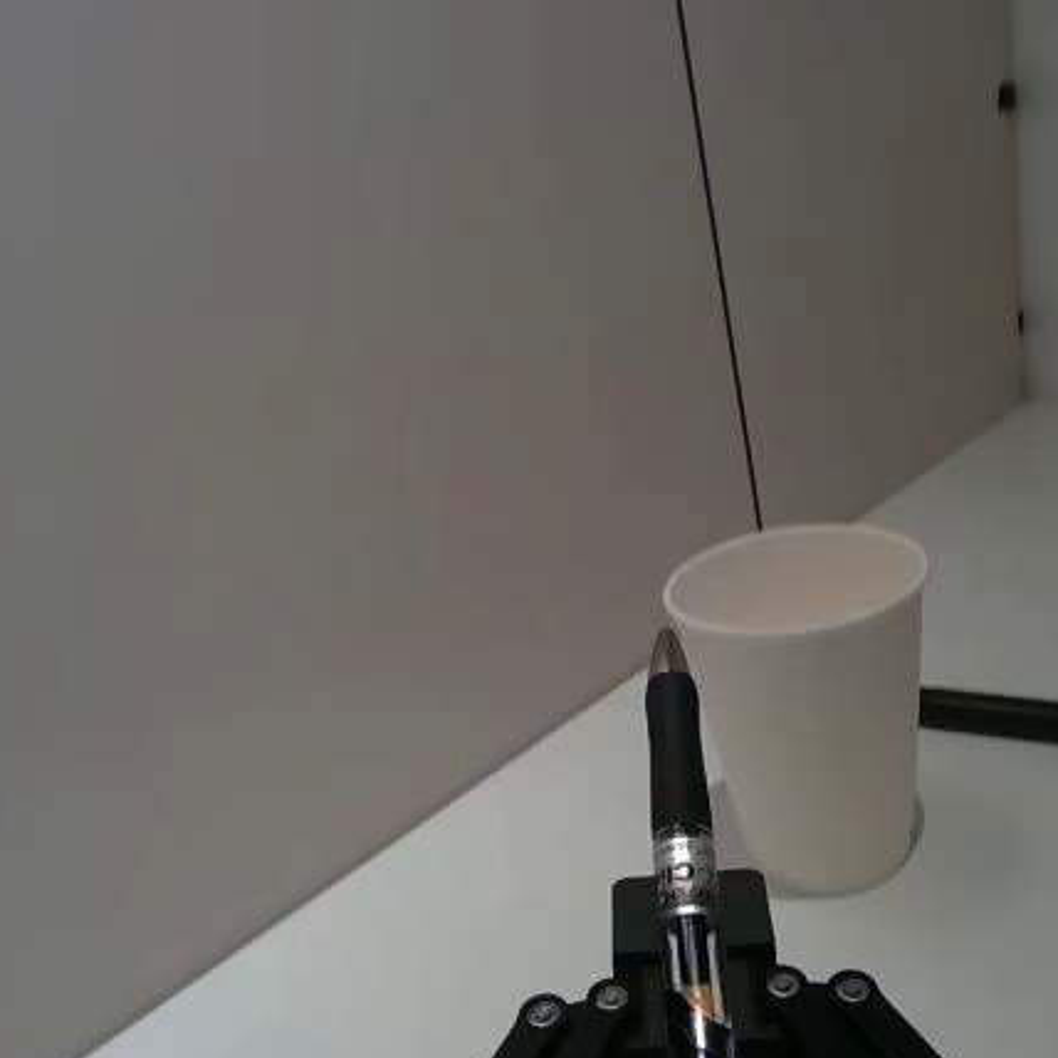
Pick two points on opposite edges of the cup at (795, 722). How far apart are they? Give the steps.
True size ≈ 13.1 cm
Edge pixels: (795, 525), (795, 893)
Apparent size = 893 - 525 = 368 px
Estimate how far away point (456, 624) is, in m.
0.432
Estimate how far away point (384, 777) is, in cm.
41.2
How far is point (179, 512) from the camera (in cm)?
33.6
